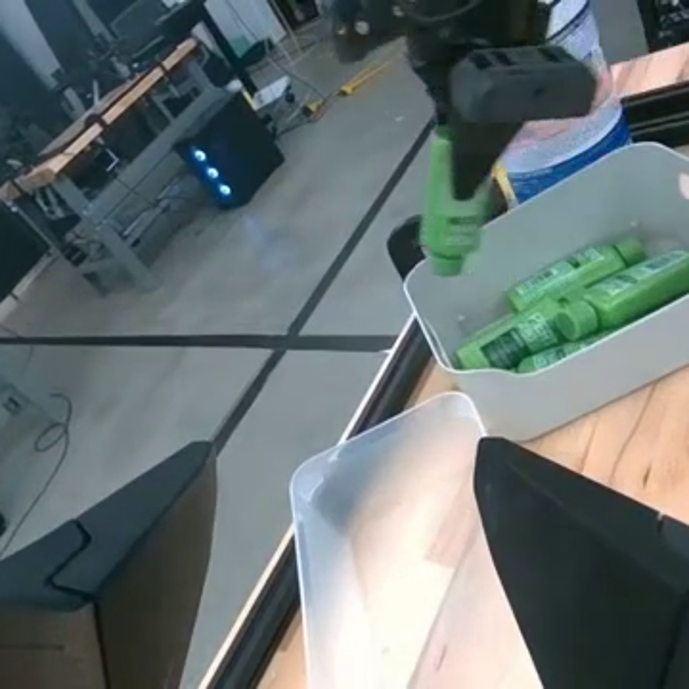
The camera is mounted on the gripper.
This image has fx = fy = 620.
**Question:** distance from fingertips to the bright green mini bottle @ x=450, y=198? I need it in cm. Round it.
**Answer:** 31

